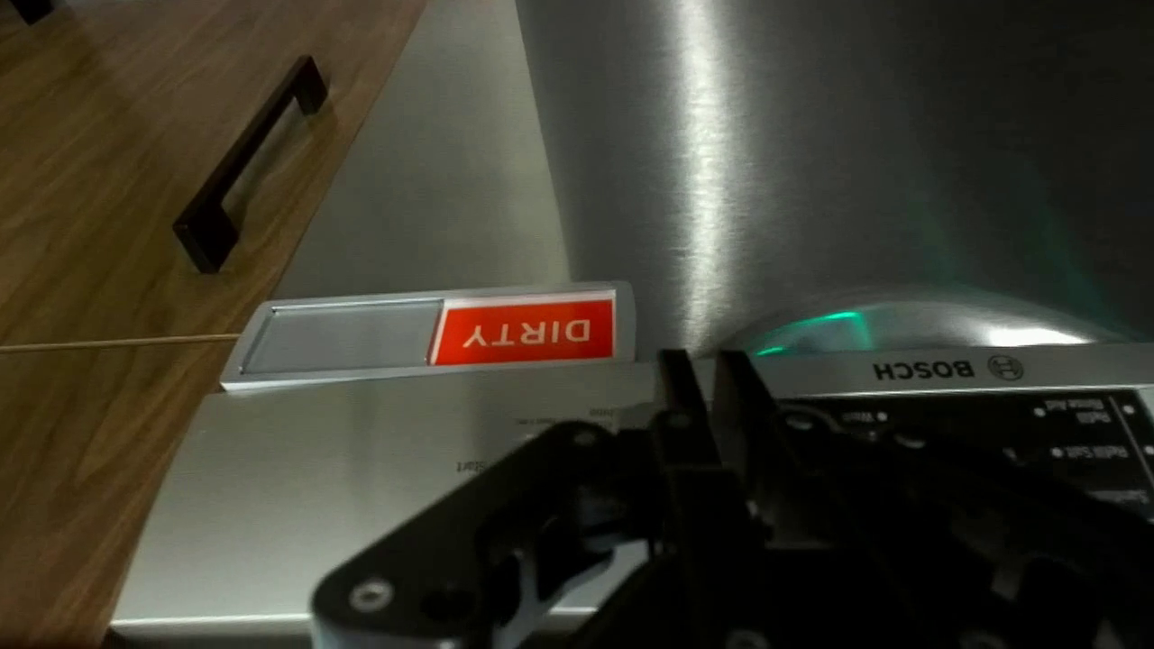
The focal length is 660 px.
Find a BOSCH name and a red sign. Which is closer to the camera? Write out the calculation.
BOSCH name: pixel (927, 368), depth ~ 23.9 cm
Red sign: pixel (535, 327), depth ~ 28.7 cm
Comparison: 23.9 < 28.7
Answer: BOSCH name
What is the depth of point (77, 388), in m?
0.324
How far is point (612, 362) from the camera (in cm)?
25.8
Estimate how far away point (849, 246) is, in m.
0.314
